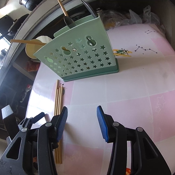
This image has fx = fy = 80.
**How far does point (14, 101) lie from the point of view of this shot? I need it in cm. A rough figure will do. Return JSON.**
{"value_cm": 93}

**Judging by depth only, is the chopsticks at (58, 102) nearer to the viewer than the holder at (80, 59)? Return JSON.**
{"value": false}

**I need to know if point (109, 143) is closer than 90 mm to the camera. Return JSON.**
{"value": false}

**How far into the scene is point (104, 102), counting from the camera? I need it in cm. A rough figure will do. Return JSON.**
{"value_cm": 18}

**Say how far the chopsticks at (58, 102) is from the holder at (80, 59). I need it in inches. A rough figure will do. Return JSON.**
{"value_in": 6}

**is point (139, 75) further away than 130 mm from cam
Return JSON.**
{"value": true}

